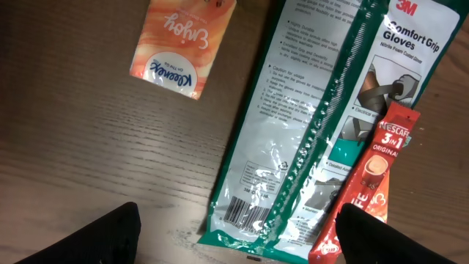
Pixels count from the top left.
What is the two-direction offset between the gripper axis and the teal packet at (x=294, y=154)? 0.049 m right and 0.031 m down
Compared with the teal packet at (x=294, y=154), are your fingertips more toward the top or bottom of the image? bottom
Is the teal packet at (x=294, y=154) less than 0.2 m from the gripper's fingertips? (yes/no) yes
